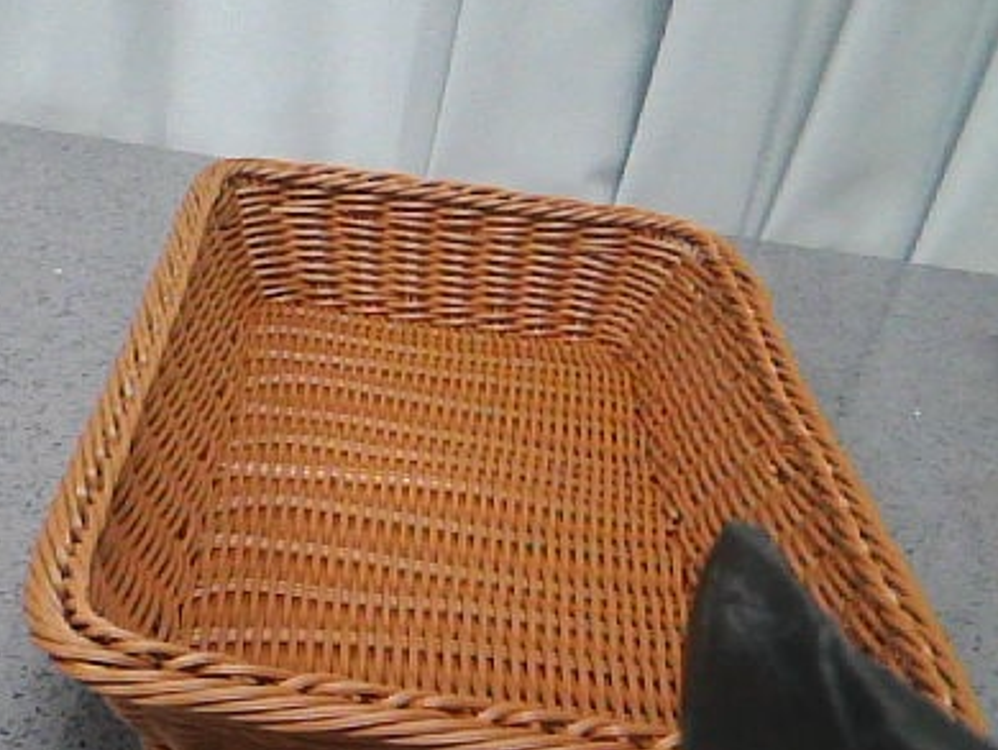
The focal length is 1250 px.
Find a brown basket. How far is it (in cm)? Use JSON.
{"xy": [477, 492], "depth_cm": 46.6}
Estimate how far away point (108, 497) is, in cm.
34.1
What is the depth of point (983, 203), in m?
0.761
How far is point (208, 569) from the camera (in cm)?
40.3
